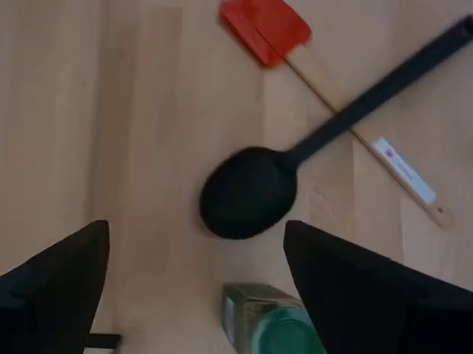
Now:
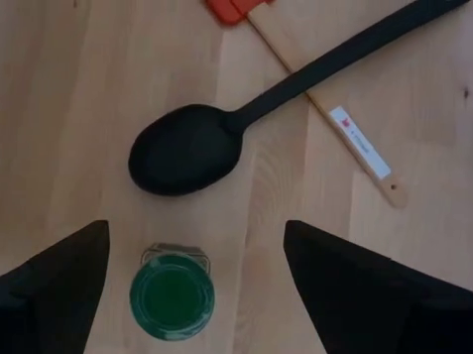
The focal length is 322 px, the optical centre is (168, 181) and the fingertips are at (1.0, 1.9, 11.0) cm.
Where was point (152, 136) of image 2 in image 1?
[217, 180]
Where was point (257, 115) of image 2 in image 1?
[307, 153]
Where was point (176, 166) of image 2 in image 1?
[242, 208]
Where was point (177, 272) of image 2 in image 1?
[288, 325]
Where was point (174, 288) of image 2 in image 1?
[288, 341]
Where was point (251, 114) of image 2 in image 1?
[301, 152]
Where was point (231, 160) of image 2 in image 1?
[289, 196]
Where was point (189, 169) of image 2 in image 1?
[255, 210]
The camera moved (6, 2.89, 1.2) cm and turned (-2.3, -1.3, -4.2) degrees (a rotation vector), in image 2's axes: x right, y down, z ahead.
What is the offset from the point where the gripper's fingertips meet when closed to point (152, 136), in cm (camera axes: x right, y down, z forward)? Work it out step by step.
Match in image 1: (217, 180)
Lens distortion: small
Without the rotation = (217, 180) rotated by (2.3, 1.3, 4.2) degrees = (225, 171)
Shift in x = 225 − 152 = 73 px
Pixels from centre = 225 − 168 = 57 px
Depth = (focal length × move right − pixels from centre × move ahead) ÷ shift = (322 × 6 − 57 × 1.2) ÷ 73 = (1932 − 68.4) ÷ 73 = 1863.6 ÷ 73 = 25.5 cm
Right of the camera = (x − centre x) × depth ÷ focal length = (152 − 168) × 25.5 ÷ 322 = -1.3 cm
Down from the camera = (y − centre y) × depth ÷ focal length = (136 − 181) × 25.5 ÷ 322 = -3.6 cm
From the fingertips = (right, down, depth) − fingertips = (-1.3, -3.6, 25.5) − (1.0, 1.9, 11.0) = (-2.3, -5.5, 14.5) cm
Between the fingers? no
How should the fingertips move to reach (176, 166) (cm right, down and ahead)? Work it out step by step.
Match in image 1: (242, 208)
Lens distortion: small
Without the rotation = (242, 208) rotated by (2.3, 1.3, 4.2) degrees = (248, 201)
Shift in x = 248 − 176 = 72 px
Pixels from centre = 248 − 168 = 80 px
Depth = (focal length × move right − pixels from centre × move ahead) ÷ shift = (322 × 6 − 80 × 1.2) ÷ 72 = (1932 − 96) ÷ 72 = 1836 ÷ 72 = 25.5 cm
Right of the camera = (x − centre x) × depth ÷ focal length = (176 − 168) × 25.5 ÷ 322 = 0.6 cm
Down from the camera = (y − centre y) × depth ÷ focal length = (166 − 181) × 25.5 ÷ 322 = -1.2 cm
From the fingertips = (right, down, depth) − fingertips = (0.6, -1.2, 25.5) − (1.0, 1.9, 11.0) = (-0.4, -3.1, 14.5) cm
Between the fingers? no
